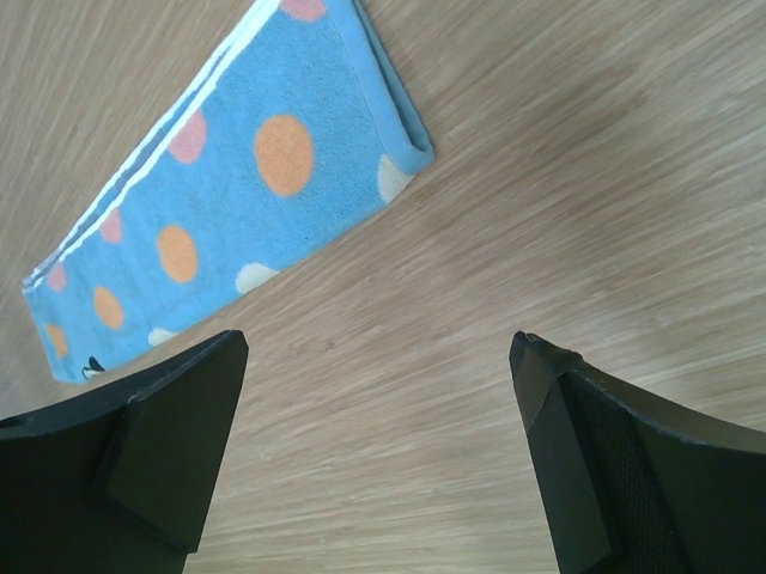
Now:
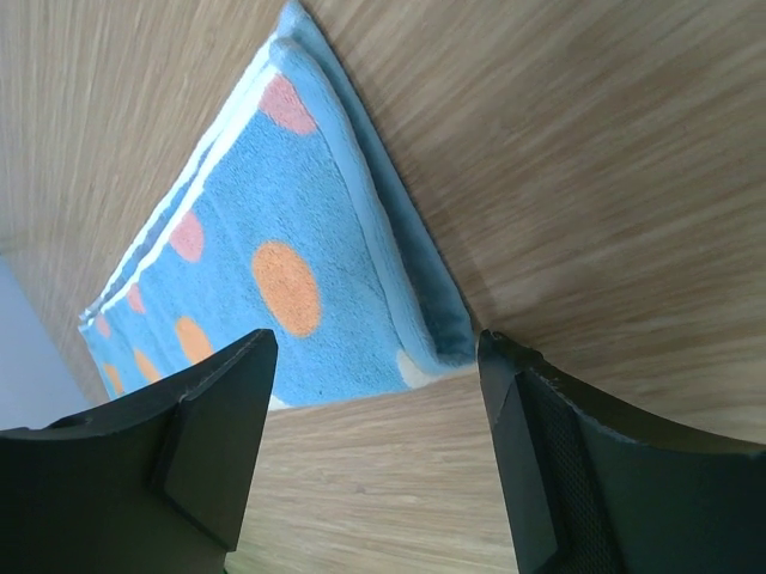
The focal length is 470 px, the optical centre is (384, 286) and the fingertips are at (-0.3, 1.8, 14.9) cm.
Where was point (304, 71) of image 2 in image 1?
out of view
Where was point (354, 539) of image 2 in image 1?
[319, 409]
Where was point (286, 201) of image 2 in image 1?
[292, 77]
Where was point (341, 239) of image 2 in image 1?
[338, 93]
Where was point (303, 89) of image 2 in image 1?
out of view
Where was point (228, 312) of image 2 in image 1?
[220, 201]
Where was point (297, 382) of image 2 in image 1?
[284, 239]
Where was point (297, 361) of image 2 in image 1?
[286, 221]
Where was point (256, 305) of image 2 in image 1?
[252, 180]
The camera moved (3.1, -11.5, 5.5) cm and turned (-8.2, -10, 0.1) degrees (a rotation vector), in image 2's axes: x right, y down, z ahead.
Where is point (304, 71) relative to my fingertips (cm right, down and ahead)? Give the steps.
Match in image 1: out of view, so can't triangulate
Depth by eye ≈ 14.4 cm
Right of the camera = (x − centre x) × depth / focal length = (304 − 384) × 14.4 / 470 = -2.5 cm
Down from the camera = (y − centre y) × depth / focal length = (71 − 286) × 14.4 / 470 = -6.6 cm
Offset = (right, down, depth) − fingertips = (-2.5, -6.6, 14.4) − (-0.3, 1.8, 14.9) = (-2.2, -8.4, -0.5) cm
Would closing now pinch that exact spot? no
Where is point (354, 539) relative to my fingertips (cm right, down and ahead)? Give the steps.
Match in image 1: (319, 409)
Lens distortion: small
Corrected for the turn = (319, 409) rotated by (8.2, 10, -0.1) degrees = (402, 338)
Parallax in y = 338 − 539 = -201 px
Pixels from centre = 338 − 286 = 52 px
Depth = (focal length × move down − pixels from centre × move ahead) / parallax = (470 × (-11.5) − 52 × 5.5) / (-201) = (-5405 − 286) / (-201) = -5691 / (-201) = 28.3 cm
Right of the camera ≈ -1.8 cm
Down from the camera ≈ 15.4 cm
Offset = (right, down, depth) − fingertips = (-1.8, 15.4, 28.3) − (-0.3, 1.8, 14.9) = (-1.5, 13.6, 13.4) cm
Would closing now pinch that exact spot? no
